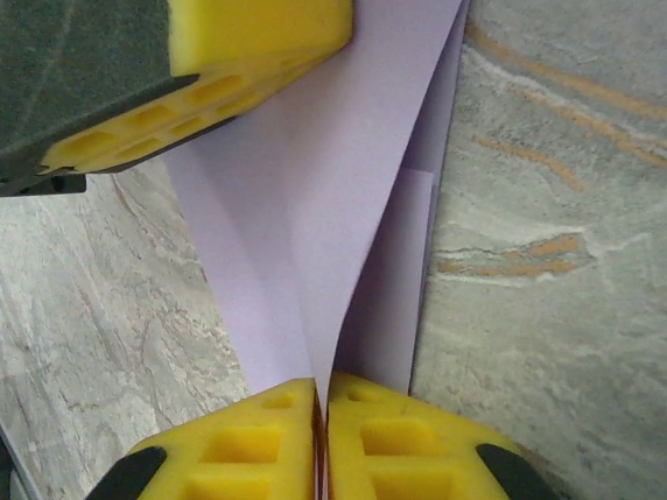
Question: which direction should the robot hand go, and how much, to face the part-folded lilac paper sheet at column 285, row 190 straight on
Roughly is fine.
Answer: Left: 1 cm, then up: 3 cm.

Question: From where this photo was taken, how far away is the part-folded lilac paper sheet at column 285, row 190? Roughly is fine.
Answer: 10 cm.

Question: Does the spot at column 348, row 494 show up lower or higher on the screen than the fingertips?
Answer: Lower.

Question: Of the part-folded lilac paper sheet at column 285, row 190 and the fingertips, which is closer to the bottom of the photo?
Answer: The fingertips.

